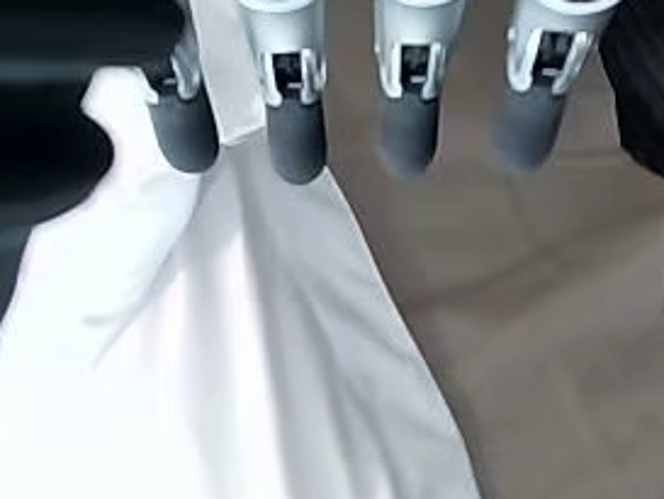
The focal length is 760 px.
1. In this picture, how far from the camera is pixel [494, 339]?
16.3 in.
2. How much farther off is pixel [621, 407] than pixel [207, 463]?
4.1 in.
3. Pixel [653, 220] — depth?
19.0 in.
